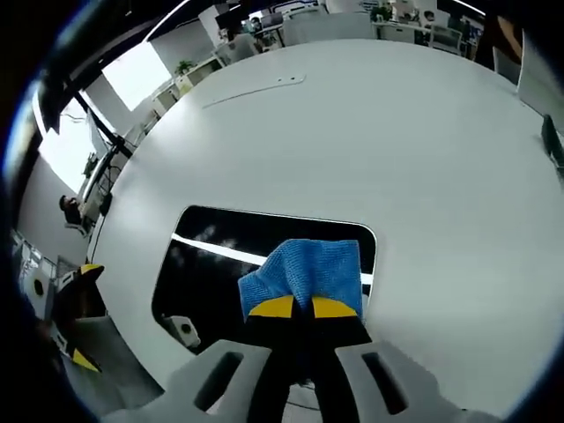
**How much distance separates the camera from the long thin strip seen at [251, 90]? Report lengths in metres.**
0.37 m.

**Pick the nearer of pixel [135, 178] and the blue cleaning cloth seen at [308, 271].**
The blue cleaning cloth seen at [308, 271].

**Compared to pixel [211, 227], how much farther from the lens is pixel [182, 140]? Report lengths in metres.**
0.16 m.

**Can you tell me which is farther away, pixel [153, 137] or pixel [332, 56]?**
Pixel [153, 137].

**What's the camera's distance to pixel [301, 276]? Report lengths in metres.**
0.10 m.

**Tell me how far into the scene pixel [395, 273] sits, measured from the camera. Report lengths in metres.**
0.12 m.

